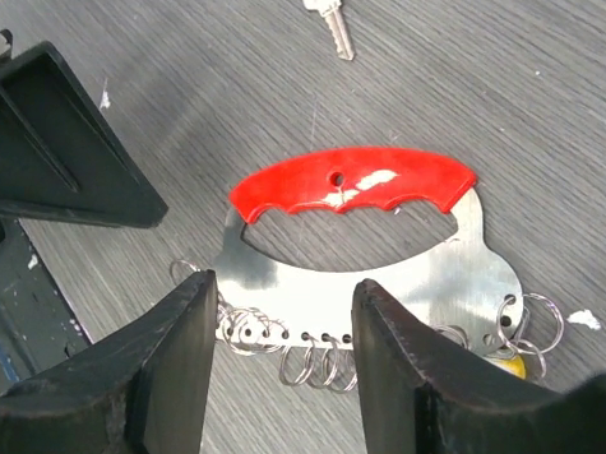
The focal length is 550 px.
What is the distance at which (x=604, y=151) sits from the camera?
206 millimetres

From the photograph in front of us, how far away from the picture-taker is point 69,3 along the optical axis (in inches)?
14.18

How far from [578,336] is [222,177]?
0.176 metres

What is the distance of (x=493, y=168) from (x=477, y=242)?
3.1cm

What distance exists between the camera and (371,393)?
109mm

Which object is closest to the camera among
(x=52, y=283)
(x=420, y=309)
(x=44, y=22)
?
(x=420, y=309)

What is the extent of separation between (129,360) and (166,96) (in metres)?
0.245

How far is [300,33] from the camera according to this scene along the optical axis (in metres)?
0.274

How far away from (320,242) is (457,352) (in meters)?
0.161

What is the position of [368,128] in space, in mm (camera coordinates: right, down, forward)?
(29, -45, 251)

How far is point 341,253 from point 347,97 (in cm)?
7.3

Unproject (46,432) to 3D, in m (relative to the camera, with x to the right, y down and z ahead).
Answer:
(-0.022, 0.018, 0.046)

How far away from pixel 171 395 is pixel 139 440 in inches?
0.79

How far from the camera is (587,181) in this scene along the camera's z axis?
0.680ft

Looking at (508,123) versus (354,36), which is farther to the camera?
(354,36)

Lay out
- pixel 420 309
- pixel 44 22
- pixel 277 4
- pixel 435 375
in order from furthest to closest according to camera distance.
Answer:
pixel 44 22
pixel 277 4
pixel 420 309
pixel 435 375

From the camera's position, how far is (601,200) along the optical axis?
204 mm

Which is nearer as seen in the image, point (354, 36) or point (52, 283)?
point (354, 36)

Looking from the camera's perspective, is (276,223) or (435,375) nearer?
(435,375)

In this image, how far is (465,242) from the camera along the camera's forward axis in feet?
0.728

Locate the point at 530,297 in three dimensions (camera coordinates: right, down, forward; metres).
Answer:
(0.086, 0.027, 0.211)

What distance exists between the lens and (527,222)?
21.5cm

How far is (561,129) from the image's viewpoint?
0.214 metres
